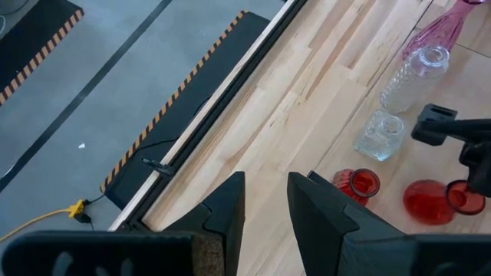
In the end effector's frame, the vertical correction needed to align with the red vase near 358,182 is 0.124 meters down.
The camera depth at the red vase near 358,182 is 0.356 meters.
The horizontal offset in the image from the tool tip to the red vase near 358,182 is 0.149 meters right.
